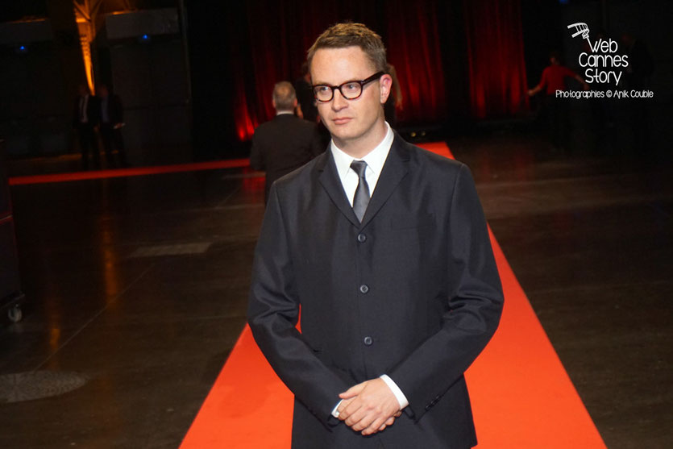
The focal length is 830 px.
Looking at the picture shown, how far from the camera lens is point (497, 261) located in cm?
594

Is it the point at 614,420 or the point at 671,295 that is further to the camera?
the point at 671,295

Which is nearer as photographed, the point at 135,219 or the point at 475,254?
the point at 475,254

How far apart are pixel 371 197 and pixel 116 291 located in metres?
4.85

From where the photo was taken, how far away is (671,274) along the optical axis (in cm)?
538

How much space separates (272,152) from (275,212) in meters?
3.89

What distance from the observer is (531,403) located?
11.3ft

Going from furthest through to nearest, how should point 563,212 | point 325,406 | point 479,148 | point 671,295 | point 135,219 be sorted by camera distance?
point 479,148 → point 135,219 → point 563,212 → point 671,295 → point 325,406

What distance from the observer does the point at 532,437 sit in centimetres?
311

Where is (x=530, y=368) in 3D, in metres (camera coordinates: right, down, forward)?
(0.91, 0.67, 3.86)

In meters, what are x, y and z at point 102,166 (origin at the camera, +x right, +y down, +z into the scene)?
(-4.57, -1.13, 16.16)

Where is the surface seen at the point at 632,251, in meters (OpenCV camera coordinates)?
(2.17, 0.20, 6.07)

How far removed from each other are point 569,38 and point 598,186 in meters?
11.1

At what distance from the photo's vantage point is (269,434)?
11.0ft

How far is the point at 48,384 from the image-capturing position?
14.1 ft

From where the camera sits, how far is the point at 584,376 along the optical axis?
380 centimetres

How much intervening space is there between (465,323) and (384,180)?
33cm

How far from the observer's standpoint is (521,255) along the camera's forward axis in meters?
6.22

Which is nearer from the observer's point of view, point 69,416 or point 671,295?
point 69,416

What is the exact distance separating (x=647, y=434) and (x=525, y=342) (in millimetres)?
1124

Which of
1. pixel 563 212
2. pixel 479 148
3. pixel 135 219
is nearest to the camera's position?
pixel 563 212

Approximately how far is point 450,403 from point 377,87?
2.21 ft

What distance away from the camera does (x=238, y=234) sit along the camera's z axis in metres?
7.95
